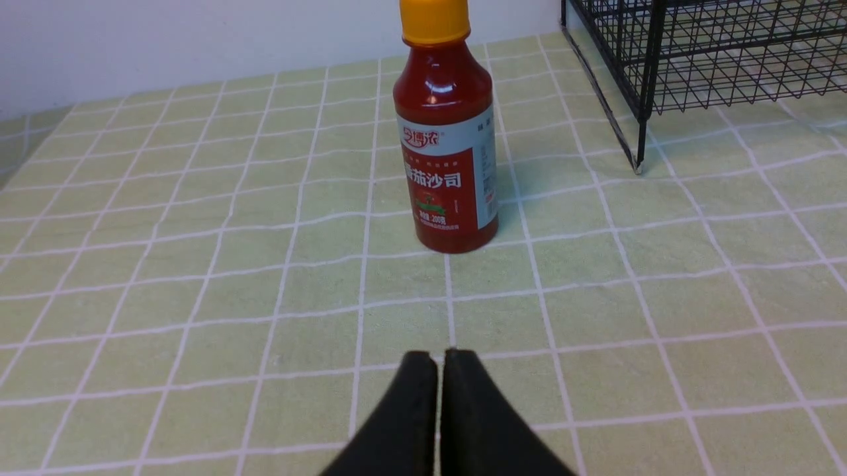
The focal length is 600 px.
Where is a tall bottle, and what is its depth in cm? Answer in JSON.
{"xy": [442, 88], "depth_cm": 28.5}
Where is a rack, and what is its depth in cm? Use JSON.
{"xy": [757, 63], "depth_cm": 46.5}
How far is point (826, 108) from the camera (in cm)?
40.8
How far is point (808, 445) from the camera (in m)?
0.239
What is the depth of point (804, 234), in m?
0.325
